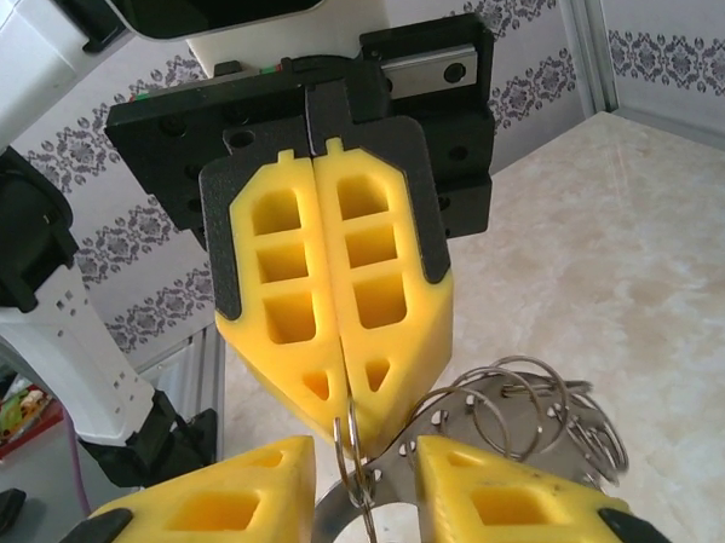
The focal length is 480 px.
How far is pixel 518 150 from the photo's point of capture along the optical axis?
808 millimetres

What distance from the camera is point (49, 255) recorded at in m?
0.354

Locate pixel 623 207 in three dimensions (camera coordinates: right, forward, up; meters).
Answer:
(0.314, 0.570, 0.077)

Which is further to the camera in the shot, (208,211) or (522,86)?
(522,86)

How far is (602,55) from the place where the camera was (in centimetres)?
72.9

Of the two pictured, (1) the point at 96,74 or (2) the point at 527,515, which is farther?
(1) the point at 96,74

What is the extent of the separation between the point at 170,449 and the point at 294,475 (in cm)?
52.5

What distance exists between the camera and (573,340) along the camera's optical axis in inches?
18.37

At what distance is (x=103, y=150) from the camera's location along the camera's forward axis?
66.3 centimetres

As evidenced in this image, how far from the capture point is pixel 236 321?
9.9 cm

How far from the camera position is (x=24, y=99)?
0.733 feet

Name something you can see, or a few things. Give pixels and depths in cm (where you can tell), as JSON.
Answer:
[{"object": "keyring", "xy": [352, 446]}, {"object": "table", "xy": [654, 263], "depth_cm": 48.8}]

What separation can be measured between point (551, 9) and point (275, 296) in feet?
2.566

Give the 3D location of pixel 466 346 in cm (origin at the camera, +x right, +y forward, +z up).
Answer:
(11.5, 52.6, -8.3)

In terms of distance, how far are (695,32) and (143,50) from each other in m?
0.680

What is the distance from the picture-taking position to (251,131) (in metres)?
0.120

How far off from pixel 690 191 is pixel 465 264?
0.267 m

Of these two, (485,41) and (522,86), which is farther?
(522,86)
